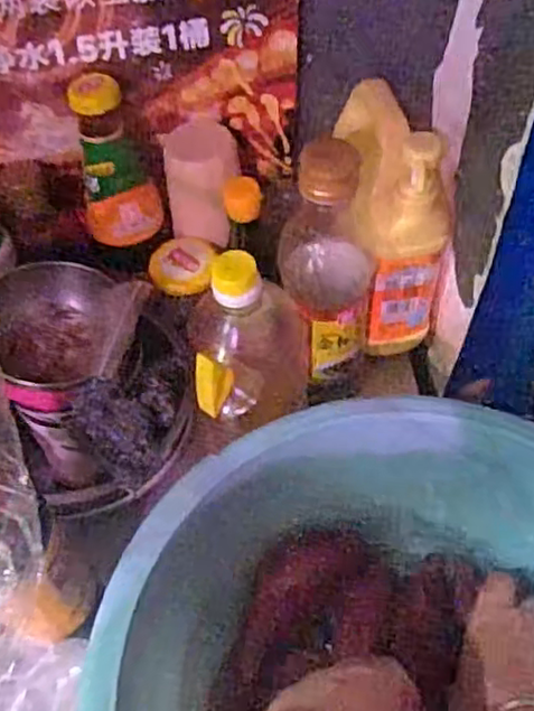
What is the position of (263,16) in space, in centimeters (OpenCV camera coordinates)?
(-0.3, -25.0, 55.2)

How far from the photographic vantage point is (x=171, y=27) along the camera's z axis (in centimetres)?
55.2

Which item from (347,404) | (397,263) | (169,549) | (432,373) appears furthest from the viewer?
(432,373)

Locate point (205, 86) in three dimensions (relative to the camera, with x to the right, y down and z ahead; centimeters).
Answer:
(-4.9, -21.5, 59.7)

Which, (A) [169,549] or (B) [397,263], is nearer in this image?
(A) [169,549]

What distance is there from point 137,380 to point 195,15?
0.273 meters

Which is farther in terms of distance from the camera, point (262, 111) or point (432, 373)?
point (432, 373)

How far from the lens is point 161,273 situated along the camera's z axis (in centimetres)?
61.2

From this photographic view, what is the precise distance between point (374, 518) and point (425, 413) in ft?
0.324

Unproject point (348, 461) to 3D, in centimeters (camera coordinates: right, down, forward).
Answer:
(5.8, 7.6, 54.3)

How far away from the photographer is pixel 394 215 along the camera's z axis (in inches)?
22.18

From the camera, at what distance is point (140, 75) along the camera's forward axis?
58.0 cm

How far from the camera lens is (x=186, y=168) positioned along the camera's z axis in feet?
1.960

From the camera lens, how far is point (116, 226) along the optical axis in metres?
0.607

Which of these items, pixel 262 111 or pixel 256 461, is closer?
pixel 256 461

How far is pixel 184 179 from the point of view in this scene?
0.603 metres

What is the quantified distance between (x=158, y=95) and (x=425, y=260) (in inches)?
9.87

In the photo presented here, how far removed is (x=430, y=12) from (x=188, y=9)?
0.187m

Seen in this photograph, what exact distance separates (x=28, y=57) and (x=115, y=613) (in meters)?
0.394

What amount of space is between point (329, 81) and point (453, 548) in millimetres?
382

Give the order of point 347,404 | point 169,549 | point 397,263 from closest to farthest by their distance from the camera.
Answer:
point 169,549 < point 347,404 < point 397,263

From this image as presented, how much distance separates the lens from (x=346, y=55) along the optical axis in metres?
0.597

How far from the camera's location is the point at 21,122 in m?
0.589
